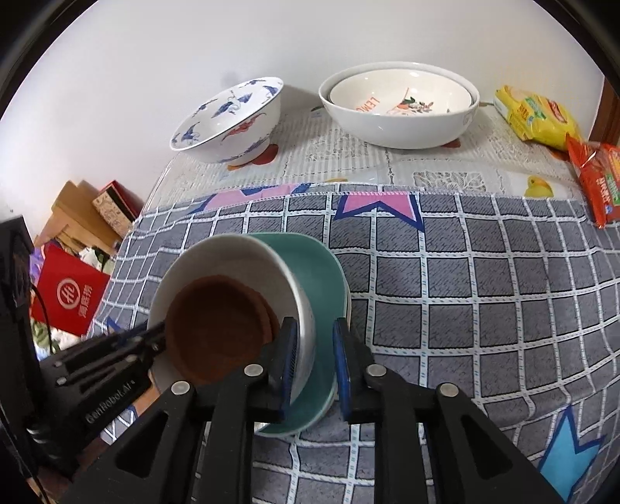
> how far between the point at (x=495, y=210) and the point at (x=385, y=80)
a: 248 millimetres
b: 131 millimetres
a: 248 millimetres
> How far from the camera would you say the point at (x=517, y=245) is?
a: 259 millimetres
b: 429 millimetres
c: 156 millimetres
c: 156 millimetres
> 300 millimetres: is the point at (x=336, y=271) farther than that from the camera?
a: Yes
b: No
b: No
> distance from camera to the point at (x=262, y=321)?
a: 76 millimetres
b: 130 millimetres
b: 130 millimetres
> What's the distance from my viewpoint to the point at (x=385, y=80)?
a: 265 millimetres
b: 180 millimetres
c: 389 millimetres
a: 265 millimetres
